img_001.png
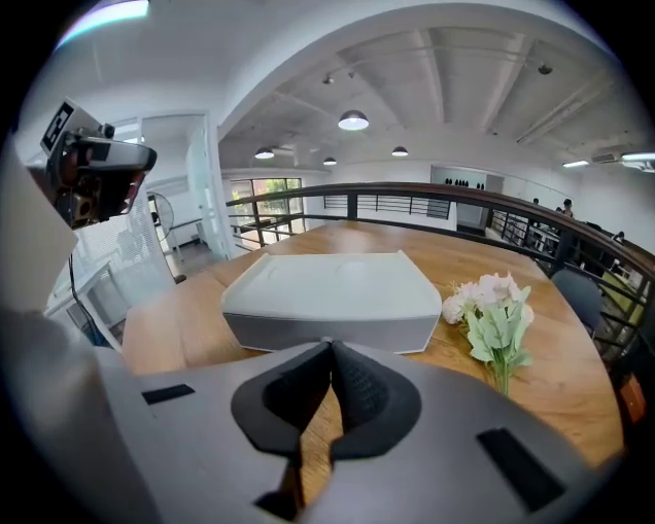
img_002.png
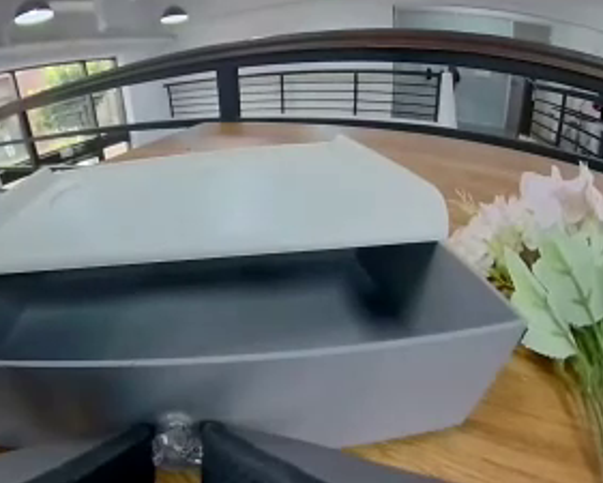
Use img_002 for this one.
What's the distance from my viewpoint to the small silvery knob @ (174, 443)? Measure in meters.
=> 0.089
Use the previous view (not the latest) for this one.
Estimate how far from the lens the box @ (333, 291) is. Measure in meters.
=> 0.186
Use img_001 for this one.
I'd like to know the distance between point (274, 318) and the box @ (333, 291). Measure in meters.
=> 0.074
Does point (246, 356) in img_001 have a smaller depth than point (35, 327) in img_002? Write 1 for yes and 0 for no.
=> 0
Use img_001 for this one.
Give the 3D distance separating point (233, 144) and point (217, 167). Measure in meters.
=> 2.869
